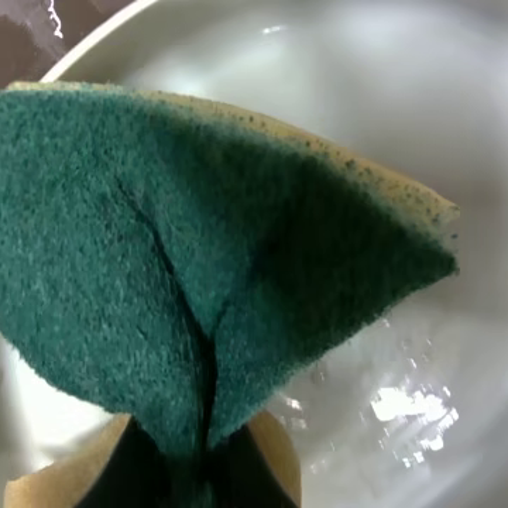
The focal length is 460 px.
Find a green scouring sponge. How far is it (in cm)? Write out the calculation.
Pixel: (191, 242)
Endpoints: (22, 84), (319, 356)
Span in pixels = √((319 − 22)² + (356 − 84)²) = 403 px
Actual span ≈ 6.1 cm
Depth = focal length × actual span / span in pixels = 460 × 6.1 / 403 = 7.0 cm
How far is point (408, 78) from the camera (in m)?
0.105
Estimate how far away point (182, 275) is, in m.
0.069
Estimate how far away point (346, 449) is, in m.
0.139
